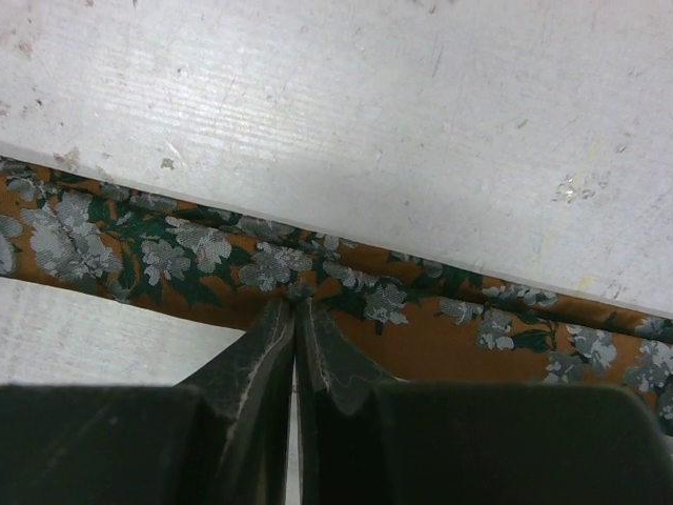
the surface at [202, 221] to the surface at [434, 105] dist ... 9 centimeters
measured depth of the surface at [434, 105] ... 16 centimeters
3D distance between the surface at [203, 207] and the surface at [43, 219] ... 5 centimeters
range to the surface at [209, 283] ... 15 centimeters
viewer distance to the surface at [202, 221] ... 15 centimeters
